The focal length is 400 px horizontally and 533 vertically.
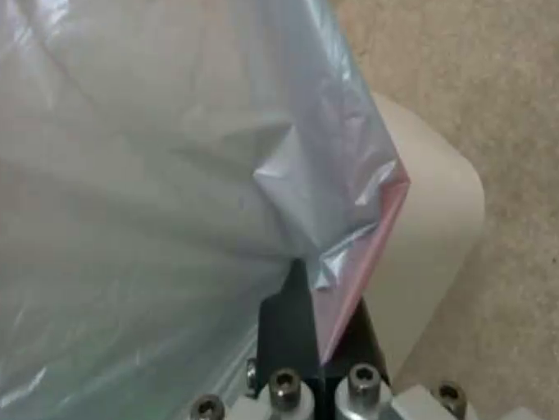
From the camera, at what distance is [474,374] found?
0.371m

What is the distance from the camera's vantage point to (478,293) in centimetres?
38.7

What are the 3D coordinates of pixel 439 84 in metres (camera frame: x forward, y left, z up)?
(0.498, -0.197, 0.115)

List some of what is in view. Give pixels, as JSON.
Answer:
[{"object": "trash can", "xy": [434, 209]}]

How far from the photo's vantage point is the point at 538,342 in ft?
1.112

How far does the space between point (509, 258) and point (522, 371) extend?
7.8cm

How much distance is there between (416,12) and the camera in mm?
563

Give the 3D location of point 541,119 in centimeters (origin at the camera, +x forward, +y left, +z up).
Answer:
(39.1, -25.4, 6.6)

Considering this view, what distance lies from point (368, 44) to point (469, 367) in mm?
389

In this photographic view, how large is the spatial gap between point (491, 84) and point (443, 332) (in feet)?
0.690

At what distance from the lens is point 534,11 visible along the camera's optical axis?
0.433 m

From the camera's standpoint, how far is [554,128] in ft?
1.243

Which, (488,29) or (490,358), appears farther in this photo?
(488,29)

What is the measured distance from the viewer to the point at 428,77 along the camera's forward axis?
20.31 inches

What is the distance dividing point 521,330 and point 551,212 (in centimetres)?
8.5

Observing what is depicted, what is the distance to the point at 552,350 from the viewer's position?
1.082 ft
